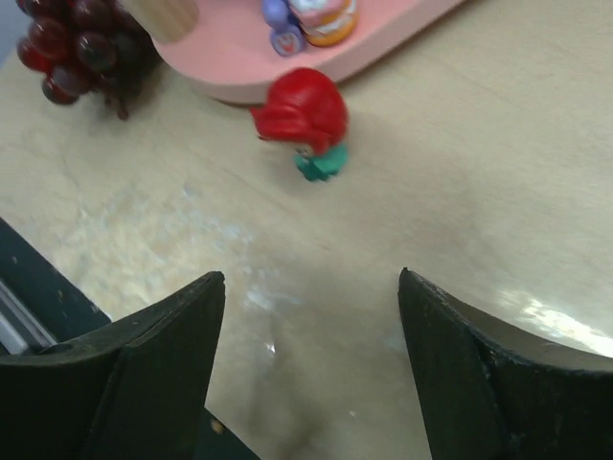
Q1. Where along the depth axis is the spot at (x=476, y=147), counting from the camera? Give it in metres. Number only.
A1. 0.160

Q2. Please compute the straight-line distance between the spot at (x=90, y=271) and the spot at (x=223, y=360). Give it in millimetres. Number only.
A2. 104

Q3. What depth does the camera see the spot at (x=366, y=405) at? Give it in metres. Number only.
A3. 0.144

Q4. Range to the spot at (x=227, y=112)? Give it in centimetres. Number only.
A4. 21.5

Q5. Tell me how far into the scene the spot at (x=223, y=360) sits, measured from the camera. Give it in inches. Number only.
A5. 6.7

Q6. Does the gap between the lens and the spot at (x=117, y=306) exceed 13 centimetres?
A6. Yep.

